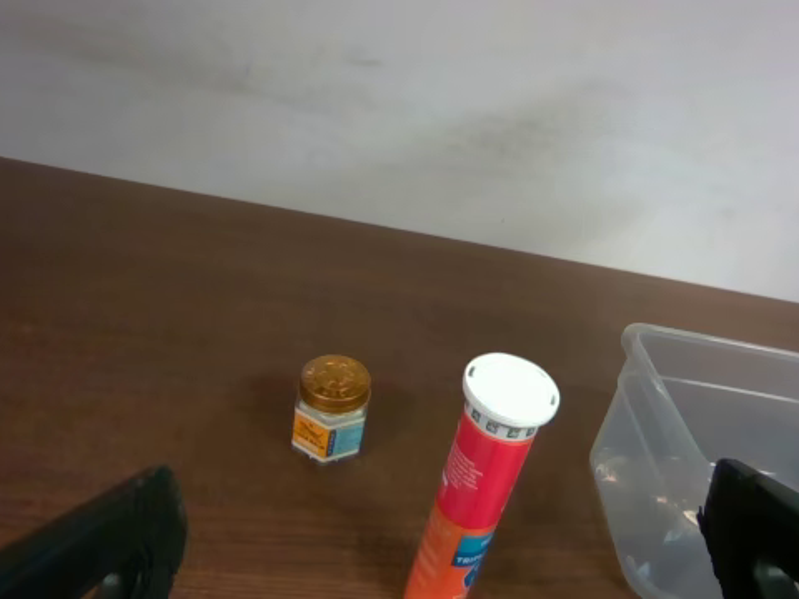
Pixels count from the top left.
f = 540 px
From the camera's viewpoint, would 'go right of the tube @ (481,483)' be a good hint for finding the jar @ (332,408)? no
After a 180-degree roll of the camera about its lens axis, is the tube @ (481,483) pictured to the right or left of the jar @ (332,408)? left
